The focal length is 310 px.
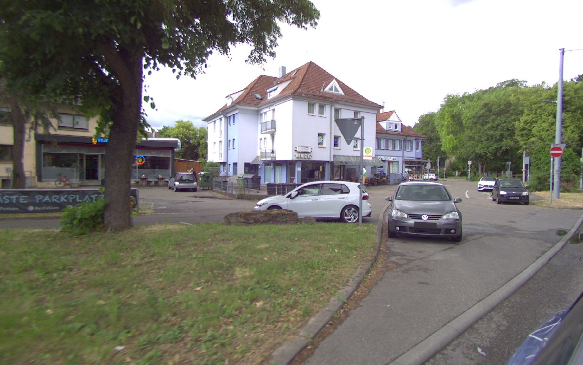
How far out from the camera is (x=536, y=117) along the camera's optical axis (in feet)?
112

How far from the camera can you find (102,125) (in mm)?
8165

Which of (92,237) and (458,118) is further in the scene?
(458,118)

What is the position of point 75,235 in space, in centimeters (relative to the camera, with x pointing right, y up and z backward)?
(-490, -114, -704)

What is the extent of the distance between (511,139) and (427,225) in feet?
196

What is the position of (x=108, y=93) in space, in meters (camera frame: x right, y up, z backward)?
(-4.51, 2.11, -7.67)

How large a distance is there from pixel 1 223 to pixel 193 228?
6956 millimetres

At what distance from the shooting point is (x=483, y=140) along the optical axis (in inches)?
2393

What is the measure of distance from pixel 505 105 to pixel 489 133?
5196 mm

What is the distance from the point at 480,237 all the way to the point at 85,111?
1085cm

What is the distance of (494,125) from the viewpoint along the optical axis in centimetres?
6132

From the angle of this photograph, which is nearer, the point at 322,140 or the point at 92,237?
the point at 92,237

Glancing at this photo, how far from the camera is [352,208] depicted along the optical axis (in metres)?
10.7

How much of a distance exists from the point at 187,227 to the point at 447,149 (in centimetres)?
8233

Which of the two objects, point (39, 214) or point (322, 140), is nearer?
point (39, 214)

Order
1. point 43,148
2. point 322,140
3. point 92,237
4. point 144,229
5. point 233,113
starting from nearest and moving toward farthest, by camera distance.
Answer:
1. point 92,237
2. point 144,229
3. point 43,148
4. point 322,140
5. point 233,113

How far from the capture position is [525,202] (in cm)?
1820

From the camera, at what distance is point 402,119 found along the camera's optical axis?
163 feet

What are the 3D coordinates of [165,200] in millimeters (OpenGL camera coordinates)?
(-6925, -953, -17200)

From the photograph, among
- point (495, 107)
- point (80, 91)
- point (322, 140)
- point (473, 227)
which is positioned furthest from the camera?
point (495, 107)

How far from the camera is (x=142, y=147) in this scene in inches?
1089

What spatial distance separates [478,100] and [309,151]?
62.2 m

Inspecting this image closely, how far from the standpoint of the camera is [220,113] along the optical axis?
4008 cm
